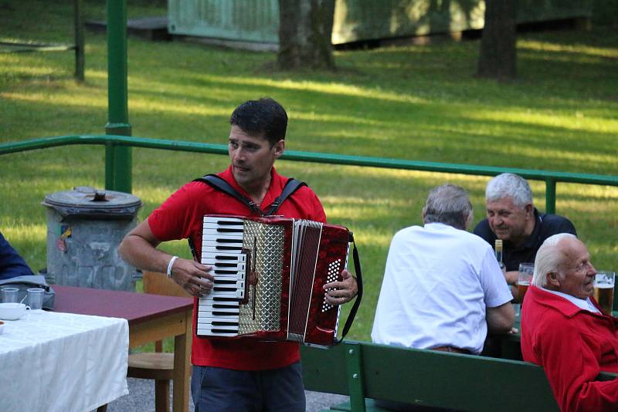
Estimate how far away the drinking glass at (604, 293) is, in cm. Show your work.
Endpoints: (607, 271), (604, 314)
True span ~ 21.1 cm
Apparent span = sqrt((607 - 604)**2 + (314 - 271)**2) = 43 px
Focal length ~ 2310 px
Depth = focal length * true span / apparent span = 2310 * 21.1 / 43 = 1133.5 cm
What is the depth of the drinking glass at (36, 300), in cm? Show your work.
Endpoints: (35, 288), (35, 310)
True span ~ 9.6 cm
Apparent span = 310 - 288 = 22 px
Depth = focal length * true span / apparent span = 2310 * 9.6 / 22 = 1008.0 cm
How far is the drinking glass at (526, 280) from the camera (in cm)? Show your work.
Endpoints: (526, 263), (520, 303)
True span ~ 21.0 cm
Apparent span = sqrt((526 - 520)**2 + (303 - 263)**2) = 40 px
Depth = focal length * true span / apparent span = 2310 * 21.0 / 40 = 1212.8 cm
